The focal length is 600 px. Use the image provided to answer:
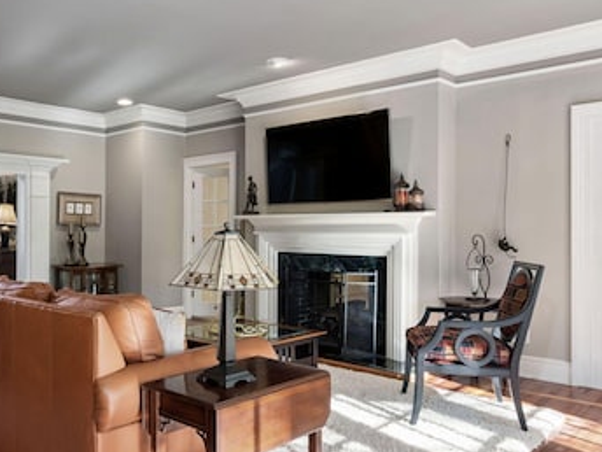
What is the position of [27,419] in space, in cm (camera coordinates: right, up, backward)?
(-112, -80, -229)

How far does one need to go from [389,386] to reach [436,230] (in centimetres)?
125

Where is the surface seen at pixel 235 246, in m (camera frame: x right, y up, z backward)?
(-0.24, -0.07, -2.12)

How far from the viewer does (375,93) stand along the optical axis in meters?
5.02

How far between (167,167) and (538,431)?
457 cm

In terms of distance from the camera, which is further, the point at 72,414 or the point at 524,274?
the point at 524,274

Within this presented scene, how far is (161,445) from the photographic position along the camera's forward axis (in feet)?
7.03

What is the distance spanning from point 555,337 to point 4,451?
3721 mm

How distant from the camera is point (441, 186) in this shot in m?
4.72

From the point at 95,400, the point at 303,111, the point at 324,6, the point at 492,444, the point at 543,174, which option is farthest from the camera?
the point at 303,111

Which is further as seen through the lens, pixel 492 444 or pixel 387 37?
pixel 387 37

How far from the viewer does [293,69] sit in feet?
16.6

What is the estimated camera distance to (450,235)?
15.9ft

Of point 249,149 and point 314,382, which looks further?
point 249,149

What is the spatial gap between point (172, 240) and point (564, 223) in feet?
12.8

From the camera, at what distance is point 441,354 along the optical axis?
136 inches

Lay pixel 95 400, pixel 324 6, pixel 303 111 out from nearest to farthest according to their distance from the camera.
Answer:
pixel 95 400, pixel 324 6, pixel 303 111

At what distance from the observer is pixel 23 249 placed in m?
5.98

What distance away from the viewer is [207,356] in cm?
236

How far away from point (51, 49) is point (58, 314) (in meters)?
2.89

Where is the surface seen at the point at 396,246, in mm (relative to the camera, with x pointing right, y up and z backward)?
(725, -161, -4831)

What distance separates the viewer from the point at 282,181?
5509 millimetres

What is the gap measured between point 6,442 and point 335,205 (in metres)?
3.37
